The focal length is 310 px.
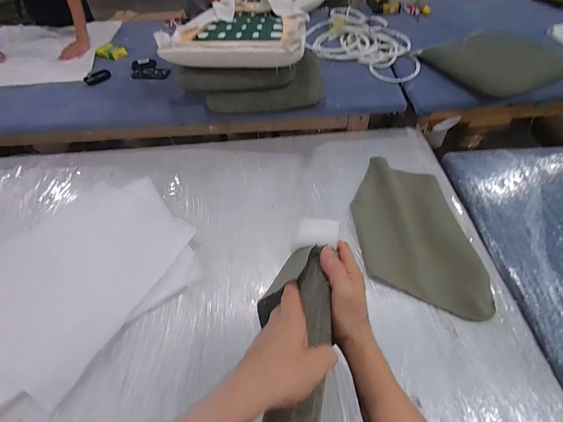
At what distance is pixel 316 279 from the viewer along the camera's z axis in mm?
398

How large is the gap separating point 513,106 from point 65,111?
5.845ft

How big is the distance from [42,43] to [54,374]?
5.722ft

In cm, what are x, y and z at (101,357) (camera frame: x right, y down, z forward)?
(-44.8, 36.5, 77.0)

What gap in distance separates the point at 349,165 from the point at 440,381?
73.6 cm

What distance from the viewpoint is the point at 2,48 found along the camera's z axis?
1635mm

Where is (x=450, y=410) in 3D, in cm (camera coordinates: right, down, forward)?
(36.2, 42.9, 65.6)

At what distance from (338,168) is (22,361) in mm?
1077

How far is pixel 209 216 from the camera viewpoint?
1045 millimetres

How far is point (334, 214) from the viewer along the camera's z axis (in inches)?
39.61

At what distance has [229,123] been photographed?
4.092 feet

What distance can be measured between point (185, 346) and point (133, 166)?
769 mm

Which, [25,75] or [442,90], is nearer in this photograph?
[442,90]

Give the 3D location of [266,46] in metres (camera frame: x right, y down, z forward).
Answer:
(-0.048, -0.543, 1.035)

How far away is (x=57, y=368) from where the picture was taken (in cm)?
75.3

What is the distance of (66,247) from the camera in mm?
991

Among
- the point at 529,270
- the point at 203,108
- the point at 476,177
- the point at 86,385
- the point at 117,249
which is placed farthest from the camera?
the point at 203,108

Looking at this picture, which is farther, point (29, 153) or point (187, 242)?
point (29, 153)

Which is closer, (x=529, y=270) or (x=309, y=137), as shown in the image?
(x=529, y=270)

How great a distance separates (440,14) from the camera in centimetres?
159.0

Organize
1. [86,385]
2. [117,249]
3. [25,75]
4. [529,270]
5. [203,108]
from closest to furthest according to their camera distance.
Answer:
[86,385] < [529,270] < [117,249] < [203,108] < [25,75]

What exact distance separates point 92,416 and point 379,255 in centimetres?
80.8

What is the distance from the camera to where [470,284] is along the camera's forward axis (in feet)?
2.623
